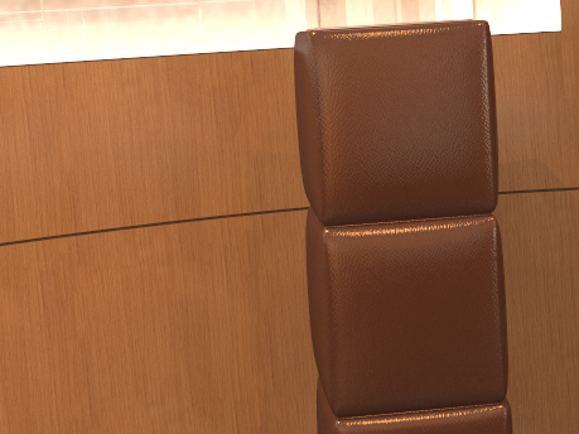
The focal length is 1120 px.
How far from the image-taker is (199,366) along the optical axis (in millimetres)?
3590

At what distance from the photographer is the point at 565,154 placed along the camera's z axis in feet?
11.8

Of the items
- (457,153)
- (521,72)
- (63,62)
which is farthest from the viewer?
(521,72)

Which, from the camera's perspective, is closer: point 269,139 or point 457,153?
point 457,153

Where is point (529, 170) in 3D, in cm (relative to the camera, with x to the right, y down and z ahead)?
(78, -15, 361)

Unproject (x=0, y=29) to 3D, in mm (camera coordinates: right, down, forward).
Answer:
(-835, -542, 3242)

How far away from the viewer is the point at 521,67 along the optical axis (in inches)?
140

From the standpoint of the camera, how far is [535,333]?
3704 millimetres

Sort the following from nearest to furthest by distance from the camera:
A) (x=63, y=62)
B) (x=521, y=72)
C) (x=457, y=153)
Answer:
(x=457, y=153), (x=63, y=62), (x=521, y=72)

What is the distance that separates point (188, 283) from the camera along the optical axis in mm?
3541

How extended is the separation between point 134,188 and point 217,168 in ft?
0.87

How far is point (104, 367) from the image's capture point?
349 centimetres

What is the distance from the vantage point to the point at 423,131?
274 centimetres

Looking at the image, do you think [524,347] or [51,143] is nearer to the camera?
[51,143]

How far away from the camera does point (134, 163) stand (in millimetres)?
3437

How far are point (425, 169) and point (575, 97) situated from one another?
104 cm

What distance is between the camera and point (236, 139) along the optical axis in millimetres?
3515

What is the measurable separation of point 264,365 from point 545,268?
97cm

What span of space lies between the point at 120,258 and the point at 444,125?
3.95 ft

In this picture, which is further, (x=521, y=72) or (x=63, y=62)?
(x=521, y=72)

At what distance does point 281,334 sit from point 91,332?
1.98 feet

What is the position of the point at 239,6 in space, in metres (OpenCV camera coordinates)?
(-0.16, -0.65, 3.46)

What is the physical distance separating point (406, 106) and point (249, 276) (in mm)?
1063
